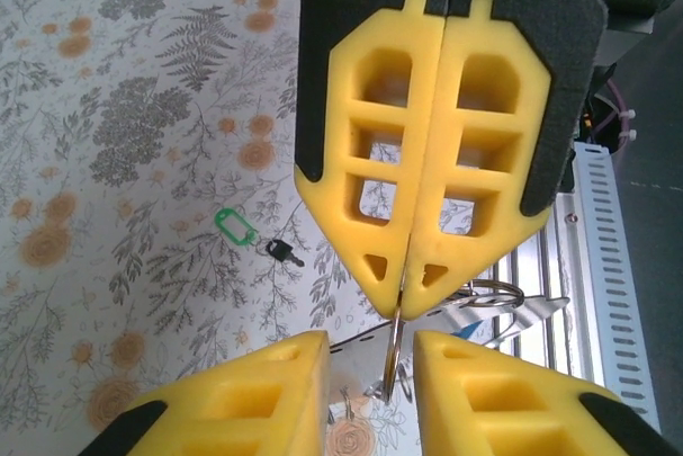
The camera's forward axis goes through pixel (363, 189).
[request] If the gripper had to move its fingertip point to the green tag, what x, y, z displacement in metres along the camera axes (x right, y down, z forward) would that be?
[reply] (-0.134, -0.001, 0.343)
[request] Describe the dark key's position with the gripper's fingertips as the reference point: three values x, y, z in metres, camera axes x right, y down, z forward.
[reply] (-0.084, 0.024, 0.327)
